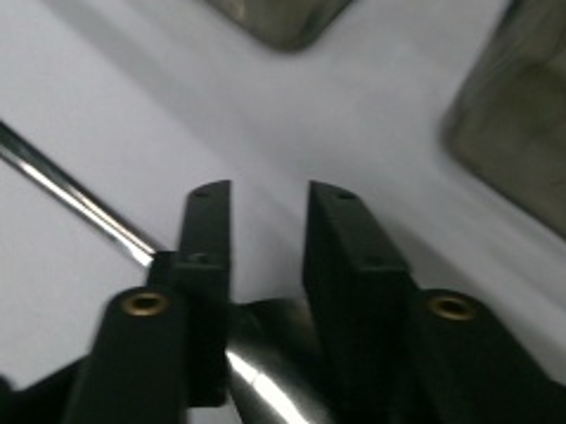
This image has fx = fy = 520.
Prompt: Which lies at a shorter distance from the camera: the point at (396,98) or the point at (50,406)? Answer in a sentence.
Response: Between the point at (396,98) and the point at (50,406), the one closer to the camera is the point at (50,406).

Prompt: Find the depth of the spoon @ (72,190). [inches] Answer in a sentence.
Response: The z-distance from the camera to the spoon @ (72,190) is 5.0 inches.

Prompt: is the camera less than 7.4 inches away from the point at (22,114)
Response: yes

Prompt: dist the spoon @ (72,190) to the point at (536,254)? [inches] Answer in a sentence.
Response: The point at (536,254) lies at a distance from the spoon @ (72,190) of about 4.4 inches.

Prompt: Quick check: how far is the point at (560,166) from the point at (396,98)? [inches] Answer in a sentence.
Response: Between the point at (560,166) and the point at (396,98), the distance is 1.7 inches.

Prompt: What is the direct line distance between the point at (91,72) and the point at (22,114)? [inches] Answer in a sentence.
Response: The estimated distance from the point at (22,114) to the point at (91,72) is 0.9 inches.

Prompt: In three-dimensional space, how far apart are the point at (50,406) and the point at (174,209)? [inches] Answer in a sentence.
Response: The direct distance between the point at (50,406) and the point at (174,209) works out to 2.8 inches.

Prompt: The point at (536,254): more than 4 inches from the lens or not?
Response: yes

